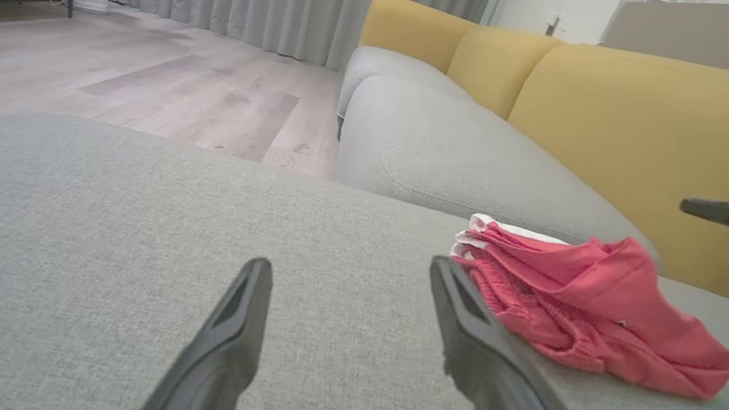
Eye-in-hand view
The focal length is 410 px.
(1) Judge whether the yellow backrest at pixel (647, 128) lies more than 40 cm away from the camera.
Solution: Yes.
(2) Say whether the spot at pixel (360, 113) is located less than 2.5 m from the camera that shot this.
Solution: Yes.
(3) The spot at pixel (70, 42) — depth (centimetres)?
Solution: About 201.1 cm.
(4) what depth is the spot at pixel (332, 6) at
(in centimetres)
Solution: About 352.9 cm.
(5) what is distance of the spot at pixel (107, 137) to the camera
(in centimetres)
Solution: About 39.5 cm.
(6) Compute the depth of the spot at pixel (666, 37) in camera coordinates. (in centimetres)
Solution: About 142.1 cm.
